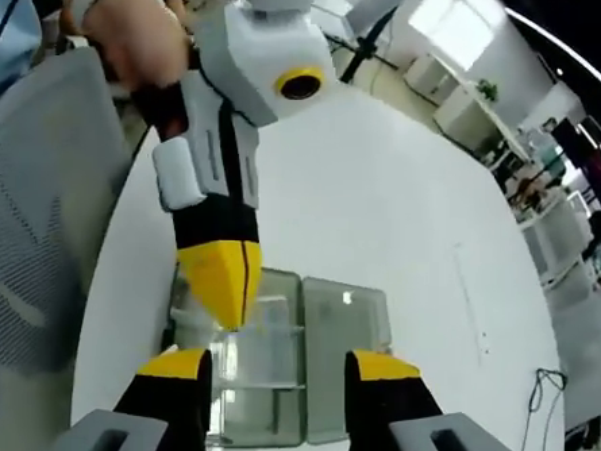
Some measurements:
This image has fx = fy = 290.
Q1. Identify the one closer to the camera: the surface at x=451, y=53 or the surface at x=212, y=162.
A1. surface at x=212, y=162

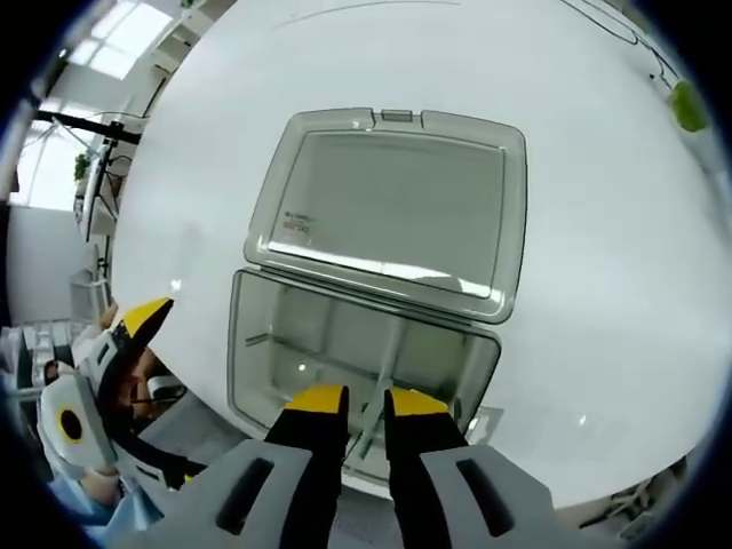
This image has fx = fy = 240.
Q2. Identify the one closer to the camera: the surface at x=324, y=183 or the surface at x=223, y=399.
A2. surface at x=324, y=183

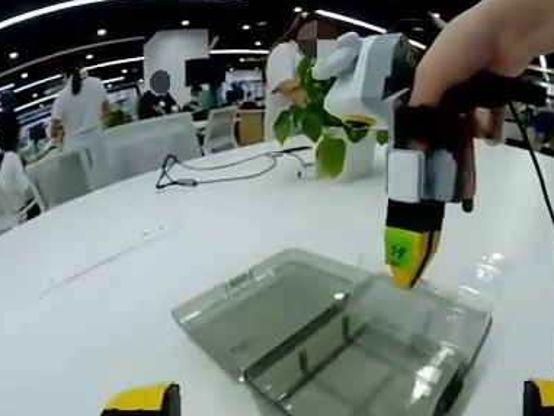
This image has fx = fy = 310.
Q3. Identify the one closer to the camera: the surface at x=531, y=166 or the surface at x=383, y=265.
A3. surface at x=383, y=265

